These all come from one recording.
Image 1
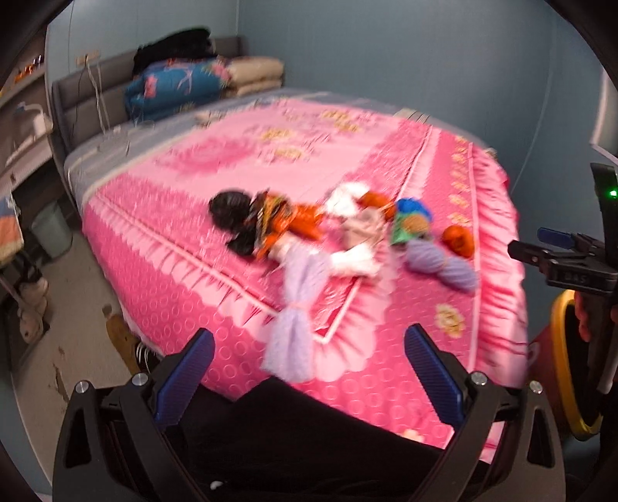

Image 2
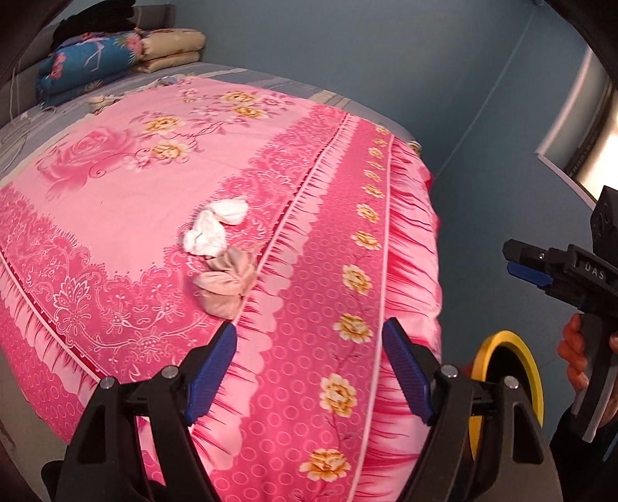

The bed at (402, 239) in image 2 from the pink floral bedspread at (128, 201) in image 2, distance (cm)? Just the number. 51.1
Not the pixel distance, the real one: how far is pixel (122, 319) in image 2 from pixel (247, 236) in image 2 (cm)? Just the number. 21.0
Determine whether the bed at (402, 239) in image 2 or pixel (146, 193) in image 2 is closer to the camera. pixel (146, 193) in image 2
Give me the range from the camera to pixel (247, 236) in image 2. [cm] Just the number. 34.0
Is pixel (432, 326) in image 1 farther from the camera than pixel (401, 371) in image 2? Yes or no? yes
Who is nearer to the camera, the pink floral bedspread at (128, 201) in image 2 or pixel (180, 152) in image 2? pink floral bedspread at (128, 201) in image 2
